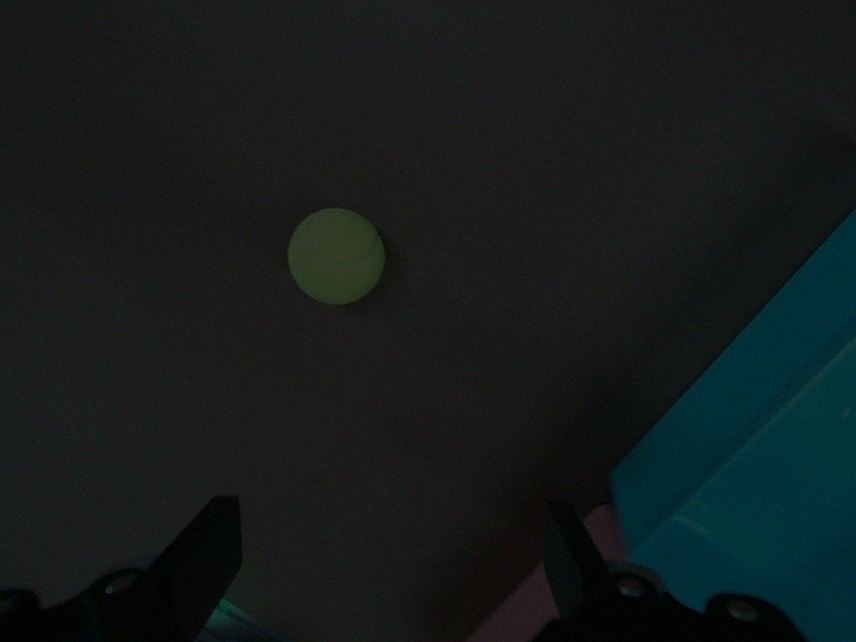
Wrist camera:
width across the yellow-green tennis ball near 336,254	68 mm.
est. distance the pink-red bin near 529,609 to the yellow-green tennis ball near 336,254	327 mm.
